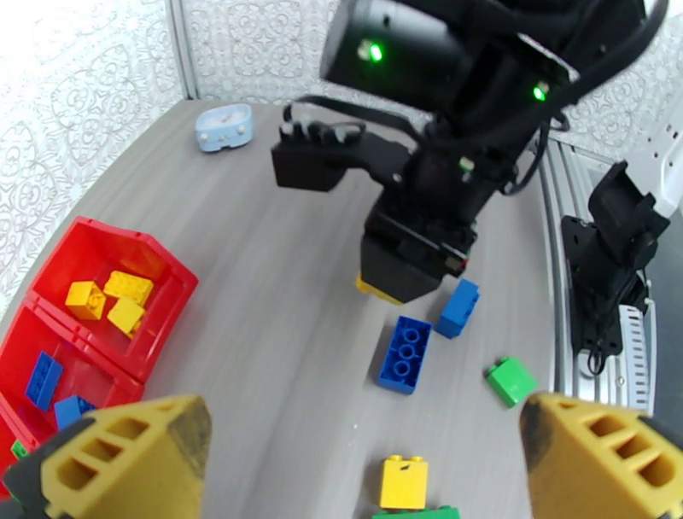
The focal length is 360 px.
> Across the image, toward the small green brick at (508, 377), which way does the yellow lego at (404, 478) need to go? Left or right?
right
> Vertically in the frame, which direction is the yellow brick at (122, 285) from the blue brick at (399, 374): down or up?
up
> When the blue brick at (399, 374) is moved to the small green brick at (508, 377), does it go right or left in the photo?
right
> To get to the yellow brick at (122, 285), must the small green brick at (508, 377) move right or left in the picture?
left
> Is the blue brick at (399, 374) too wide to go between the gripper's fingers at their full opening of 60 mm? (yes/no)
no
